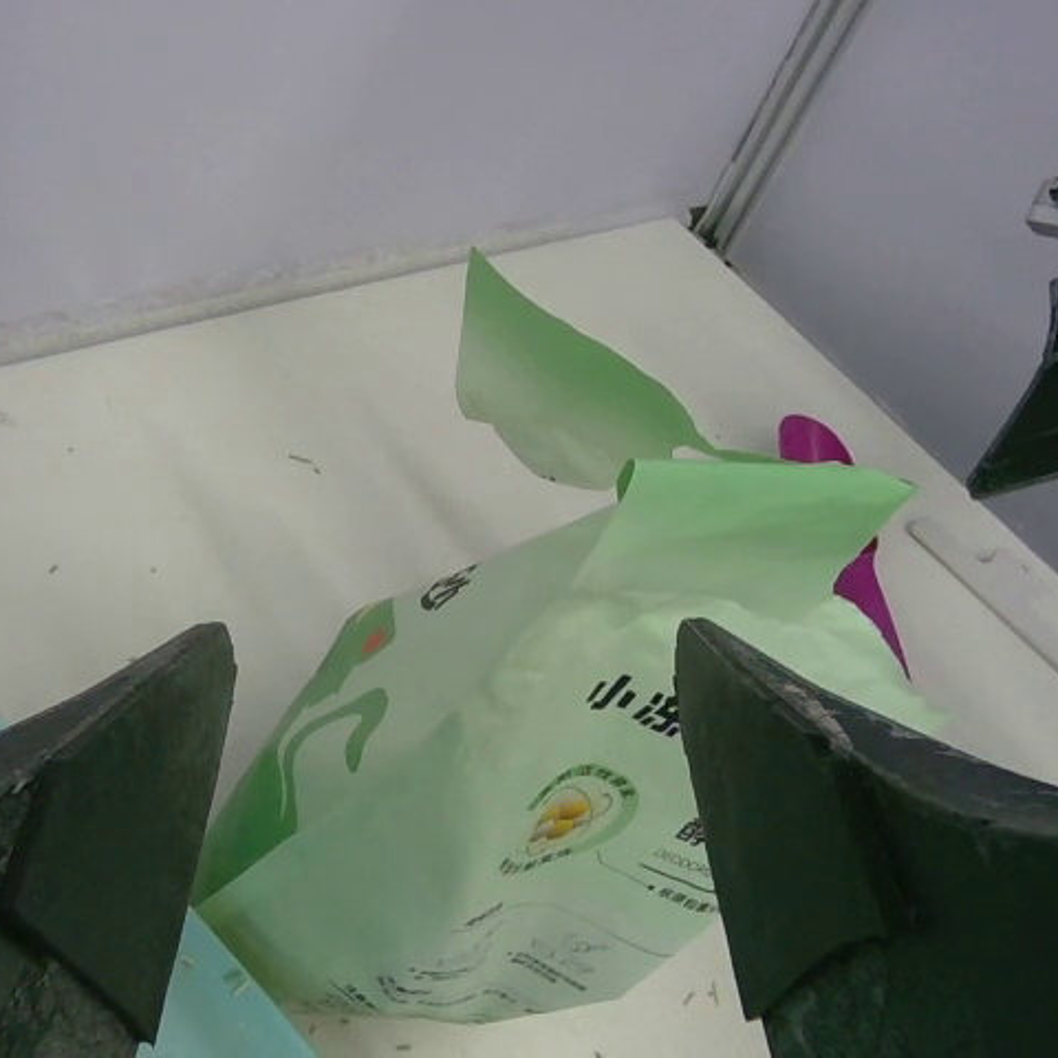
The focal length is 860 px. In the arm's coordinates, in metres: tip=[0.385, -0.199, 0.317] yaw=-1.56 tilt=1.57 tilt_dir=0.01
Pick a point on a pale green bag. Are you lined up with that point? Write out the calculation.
Pale green bag: pixel (461, 838)
Going straight down, the gripper lands at: (338, 918)
Error right in the picture ~ 0.025 m
Error up in the picture ~ 0.004 m
Picture right, in the arm's axes = (cos(yaw), sin(yaw)) = (cos(-1.56), sin(-1.56)) = (0.011, -1.000)
Picture up, in the arm's axes = (-sin(yaw), cos(yaw)) = (1.000, 0.011)
Move = error right * picture right + error up * picture up = 0.025 * (0.011, -1.000) + 0.004 * (1.000, 0.011) = (0.004, -0.025) m
Target = tip + move = (0.385, -0.199) + (0.004, -0.025) = (0.389, -0.224) m
Distance to move = sqrt(0.004**2 + (-0.025)**2) = 0.025 m
Lined up (within 0.02 m)? 0.025 >= 0.02, so no
